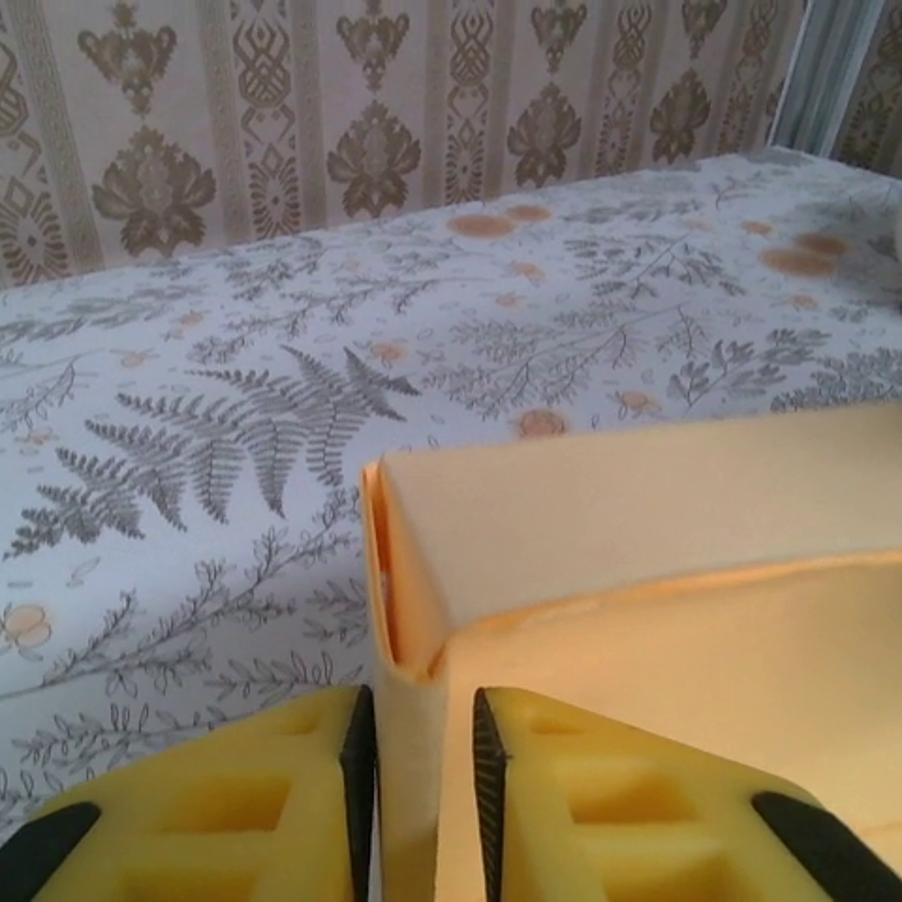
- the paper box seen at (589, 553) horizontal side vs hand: Right.
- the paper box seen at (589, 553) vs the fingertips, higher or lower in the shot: Higher.
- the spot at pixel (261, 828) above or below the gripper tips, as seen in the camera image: Below.
